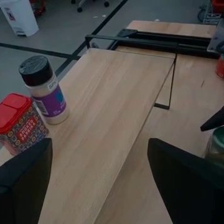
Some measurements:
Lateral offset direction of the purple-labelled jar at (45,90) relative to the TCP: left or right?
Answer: It's left for the purple-labelled jar at (45,90).
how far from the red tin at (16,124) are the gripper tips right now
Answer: I estimate 19.3 centimeters.
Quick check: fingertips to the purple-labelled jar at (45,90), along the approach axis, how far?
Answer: 19.3 centimeters.
